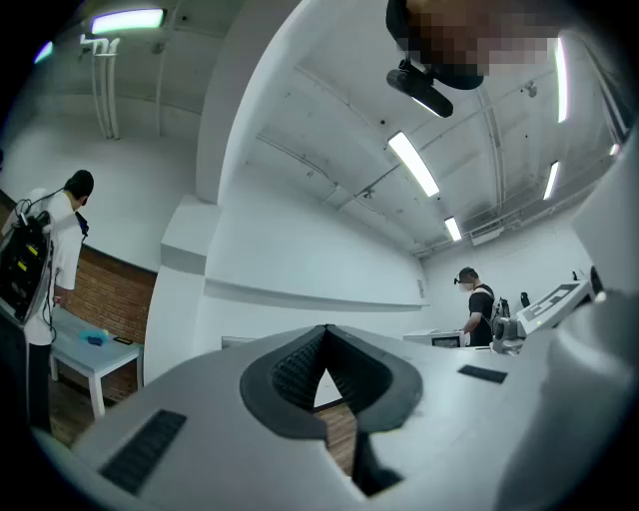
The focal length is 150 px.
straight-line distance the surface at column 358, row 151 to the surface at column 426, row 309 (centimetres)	440.0
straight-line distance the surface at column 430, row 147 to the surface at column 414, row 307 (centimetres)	344.2
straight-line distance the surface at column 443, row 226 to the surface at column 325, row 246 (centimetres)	319.4
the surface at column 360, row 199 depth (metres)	2.258
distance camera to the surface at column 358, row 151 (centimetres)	173.9
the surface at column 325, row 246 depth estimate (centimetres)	205.3
